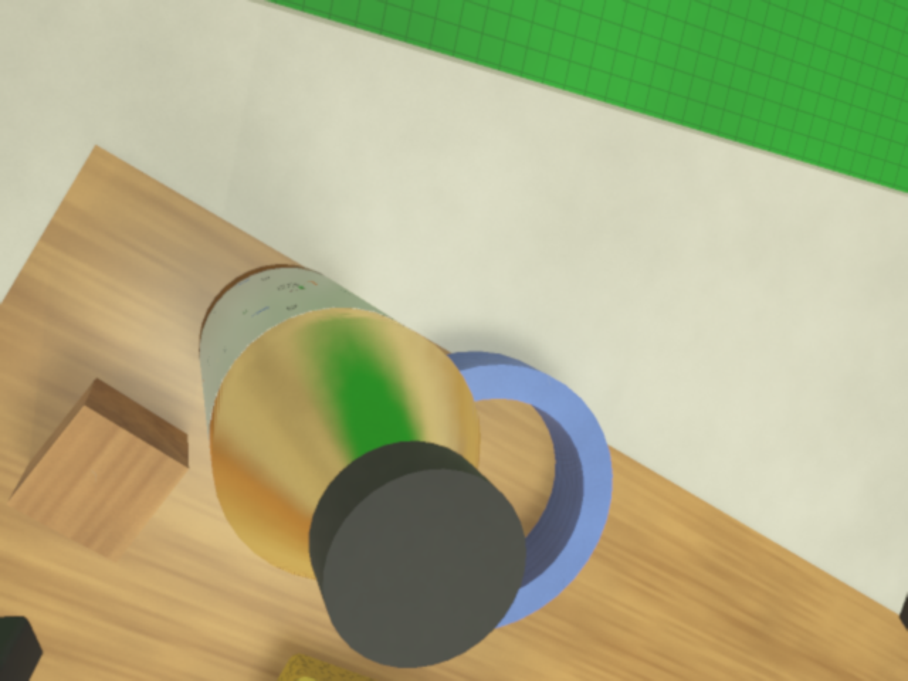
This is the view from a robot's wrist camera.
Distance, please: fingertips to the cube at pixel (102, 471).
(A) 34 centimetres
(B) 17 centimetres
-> (B) 17 centimetres
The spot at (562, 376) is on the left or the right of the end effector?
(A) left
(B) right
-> (B) right
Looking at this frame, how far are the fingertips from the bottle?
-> 2 centimetres
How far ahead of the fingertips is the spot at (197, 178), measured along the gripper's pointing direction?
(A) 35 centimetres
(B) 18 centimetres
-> (B) 18 centimetres
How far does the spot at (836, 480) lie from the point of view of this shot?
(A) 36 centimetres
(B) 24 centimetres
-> (A) 36 centimetres
